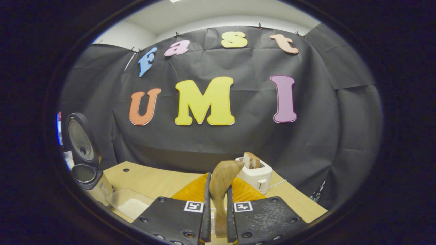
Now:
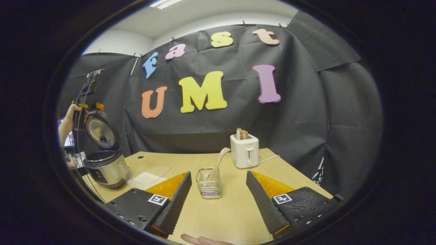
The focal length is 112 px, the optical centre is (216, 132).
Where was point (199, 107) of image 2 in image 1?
[199, 120]
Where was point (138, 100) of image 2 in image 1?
[127, 102]
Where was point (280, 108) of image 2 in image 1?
[293, 128]
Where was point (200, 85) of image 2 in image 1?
[202, 93]
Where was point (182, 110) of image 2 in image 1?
[177, 121]
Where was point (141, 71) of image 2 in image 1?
[136, 68]
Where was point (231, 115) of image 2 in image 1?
[237, 135]
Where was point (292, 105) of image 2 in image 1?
[306, 126]
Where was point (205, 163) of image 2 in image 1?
hidden
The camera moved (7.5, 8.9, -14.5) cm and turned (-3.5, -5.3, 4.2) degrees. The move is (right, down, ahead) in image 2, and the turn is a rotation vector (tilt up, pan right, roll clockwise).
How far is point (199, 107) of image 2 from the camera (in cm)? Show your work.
In image 1: (199, 120)
Lens distortion: small
With the camera's turn undone = (199, 120) rotated by (3.5, 5.3, -4.2) degrees = (208, 114)
Shift in x = 208 - 199 = 9 px, too small to triangulate
Estimated depth: about 77.9 cm
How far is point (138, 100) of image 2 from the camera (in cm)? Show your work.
In image 1: (127, 102)
Lens distortion: too large to triangulate
Estimated depth: about 91.3 cm
